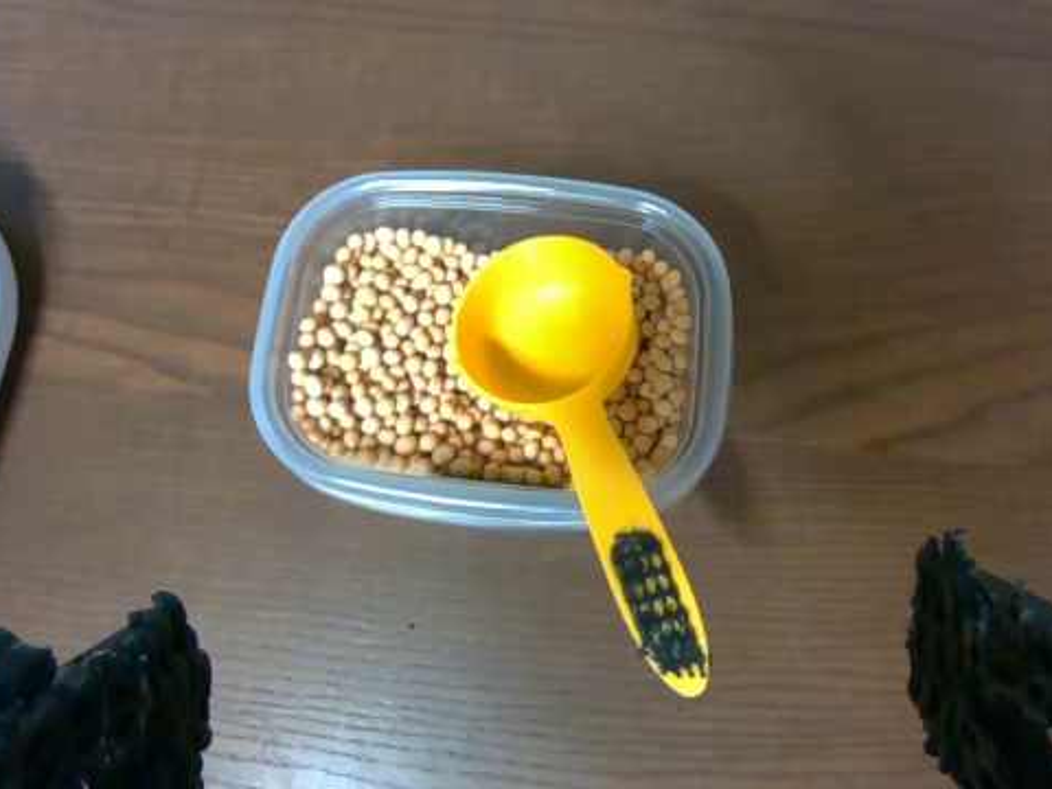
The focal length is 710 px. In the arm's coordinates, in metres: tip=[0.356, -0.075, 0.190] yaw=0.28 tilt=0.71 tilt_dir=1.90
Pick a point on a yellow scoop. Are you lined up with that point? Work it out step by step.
Yellow scoop: pixel (544, 321)
Spot straight below the gripper: (551, 616)
Error right in the picture ≈ -0.002 m
Error up in the picture ≈ 0.106 m
Picture right, in the arm's axes = (cos(yaw), sin(yaw)) = (cos(0.28), sin(0.28)) = (0.961, 0.276)
Picture up, in the arm's axes = (-sin(yaw), cos(yaw)) = (-0.276, 0.961)
Move = error right × picture right + error up × picture up = -0.002 × (0.961, 0.276) + 0.106 × (-0.276, 0.961) = (-0.031, 0.101) m
Goal = tip + move = (0.356, -0.075) + (-0.031, 0.101) = (0.325, 0.026) m
Distance to move = √((-0.031)² + 0.101²) = 0.106 m
Lined up (within 0.02 m)? 0.106 ≥ 0.02, so no
